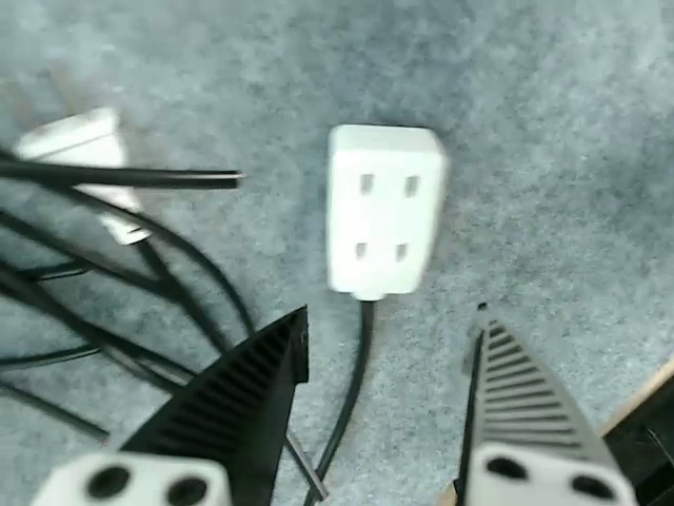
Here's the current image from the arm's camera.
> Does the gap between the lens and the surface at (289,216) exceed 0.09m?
yes
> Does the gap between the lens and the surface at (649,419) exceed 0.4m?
no
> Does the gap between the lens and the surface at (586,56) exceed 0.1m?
yes
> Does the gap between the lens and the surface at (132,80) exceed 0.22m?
no
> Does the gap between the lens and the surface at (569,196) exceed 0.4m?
no
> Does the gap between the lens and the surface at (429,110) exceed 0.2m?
no
